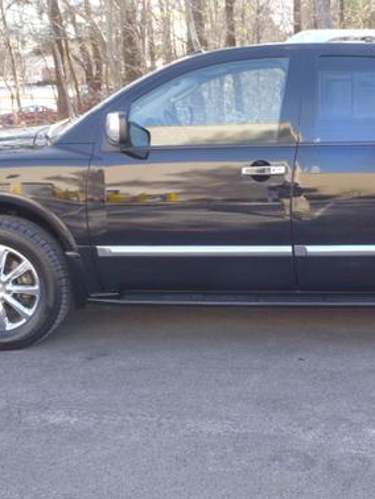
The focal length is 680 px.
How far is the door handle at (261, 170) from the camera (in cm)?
396.5
